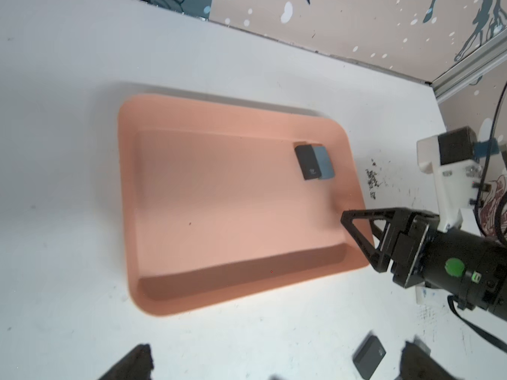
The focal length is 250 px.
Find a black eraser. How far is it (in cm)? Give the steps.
Pixel: (372, 352)
Opposite edges: (359, 372), (379, 341)
Span in pixels = √((379 − 359)² + (372 − 341)²) = 37 px
Real span ≈ 4.4 cm
Depth = focal length × real span ÷ span in pixels = 250 × 4.4 ÷ 37 = 29.7 cm
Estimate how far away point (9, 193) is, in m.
0.20
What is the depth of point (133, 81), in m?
0.27
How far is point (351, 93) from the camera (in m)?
0.44
